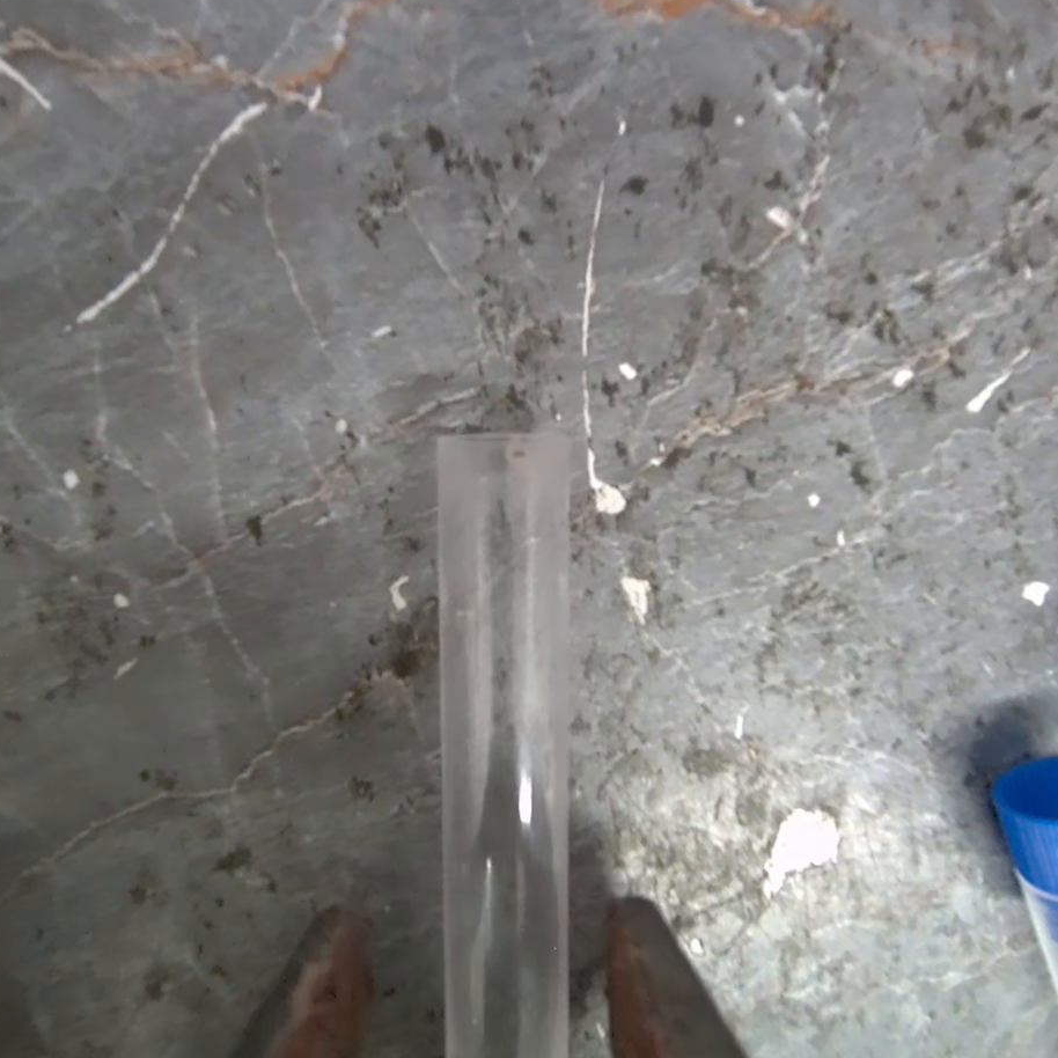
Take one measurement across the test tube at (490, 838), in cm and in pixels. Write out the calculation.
True span: about 1.6 cm
Opposite edges: (443, 838), (566, 838)
Span in pixels = 566 - 443 = 123 px
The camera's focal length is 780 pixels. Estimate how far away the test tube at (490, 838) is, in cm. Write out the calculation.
Depth = focal length * true span / span in pixels = 780 * 1.6 / 123 = 10.1 cm
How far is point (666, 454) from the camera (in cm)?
10.0
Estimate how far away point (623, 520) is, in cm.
10.0
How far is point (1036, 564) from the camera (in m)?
0.11
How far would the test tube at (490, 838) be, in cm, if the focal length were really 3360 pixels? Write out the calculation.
Depth = focal length * true span / span in pixels = 3360 * 1.6 / 123 = 43.7 cm
